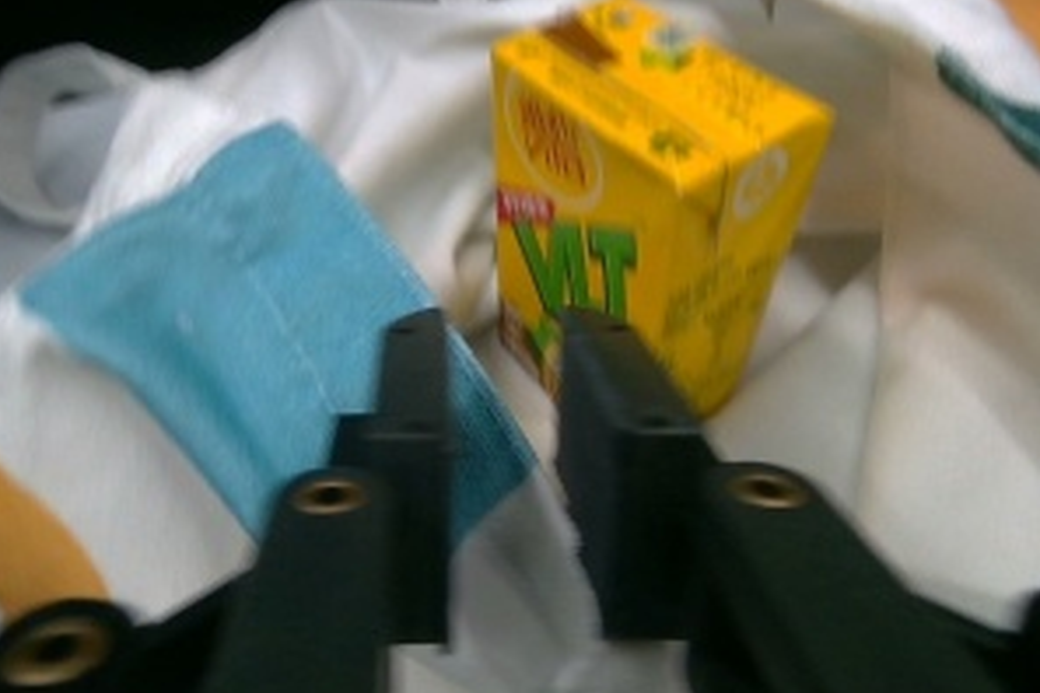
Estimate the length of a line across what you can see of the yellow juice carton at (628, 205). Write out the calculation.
Real span ≈ 6.9 cm
Edges: (499, 160), (780, 259)
Span in pixels = √((780 - 499)² + (259 - 160)²) = 298 px
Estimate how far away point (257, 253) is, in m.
0.167
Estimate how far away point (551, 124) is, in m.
0.164
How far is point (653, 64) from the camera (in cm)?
16.0
